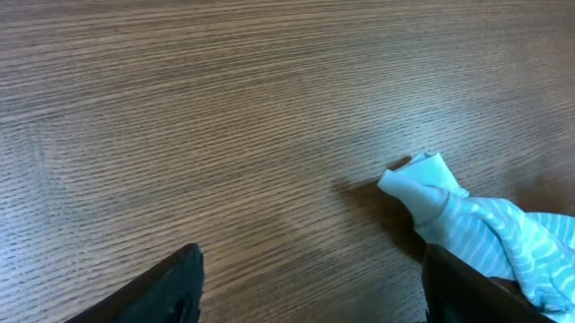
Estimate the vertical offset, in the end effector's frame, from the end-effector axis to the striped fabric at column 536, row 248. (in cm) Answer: 5.5 centimetres down
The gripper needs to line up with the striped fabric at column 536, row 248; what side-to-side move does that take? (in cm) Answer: 12.2 centimetres right
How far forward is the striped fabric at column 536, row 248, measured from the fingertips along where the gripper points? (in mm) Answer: Approximately 62 millimetres
